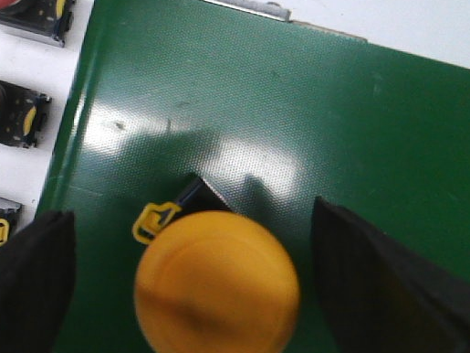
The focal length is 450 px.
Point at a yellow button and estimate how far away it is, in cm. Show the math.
Location: (218, 292)
Edge pixels: (135, 292), (299, 292)
Size in pixels = 299 - 135 = 164 px
Actual size ≈ 4.2 cm
Distance = focal length * actual size / size in pixels = 450 * 4.2 / 164 = 11.5 cm
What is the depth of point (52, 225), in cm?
10.1
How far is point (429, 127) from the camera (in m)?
0.178
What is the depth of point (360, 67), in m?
0.178
